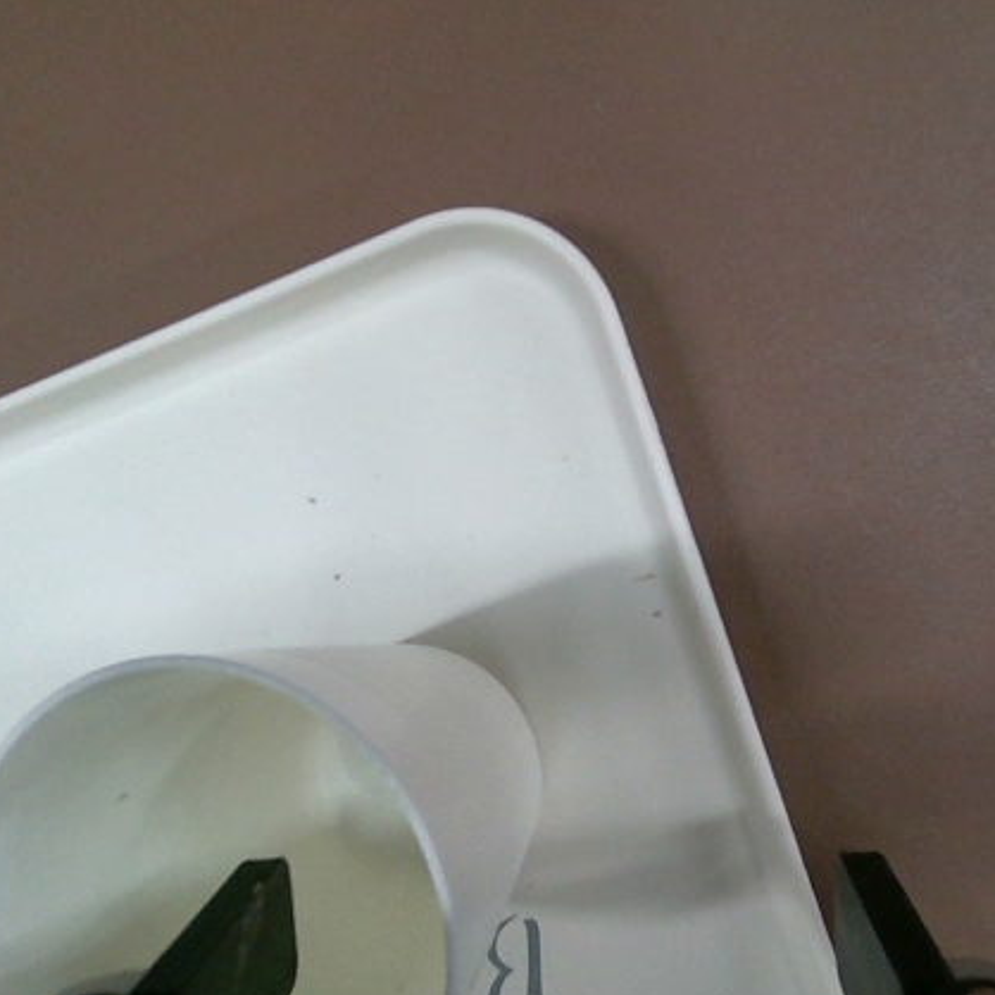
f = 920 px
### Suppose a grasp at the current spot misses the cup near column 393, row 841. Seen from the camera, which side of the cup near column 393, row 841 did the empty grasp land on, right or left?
right

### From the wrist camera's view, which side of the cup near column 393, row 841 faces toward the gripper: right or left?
right

